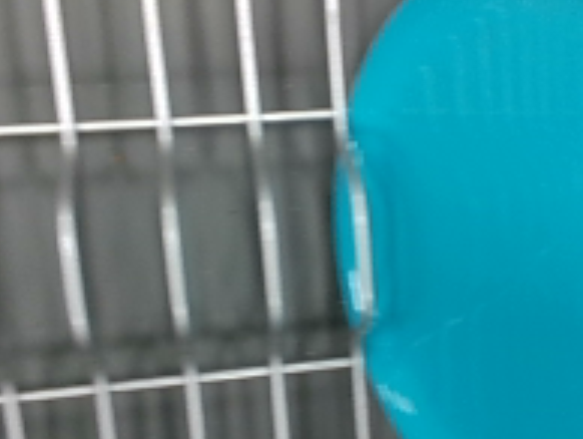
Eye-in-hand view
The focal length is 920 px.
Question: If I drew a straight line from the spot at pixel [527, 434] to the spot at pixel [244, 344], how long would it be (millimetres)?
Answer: Looks like 116 mm.

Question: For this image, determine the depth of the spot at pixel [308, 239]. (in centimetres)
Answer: 34.7 cm.

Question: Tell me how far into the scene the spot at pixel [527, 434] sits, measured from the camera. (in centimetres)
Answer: Its depth is about 28.1 cm.

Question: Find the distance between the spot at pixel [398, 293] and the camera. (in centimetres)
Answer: Roughly 32.2 cm.

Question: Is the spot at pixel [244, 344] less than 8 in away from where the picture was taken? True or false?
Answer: false

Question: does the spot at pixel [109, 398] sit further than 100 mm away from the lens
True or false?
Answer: true

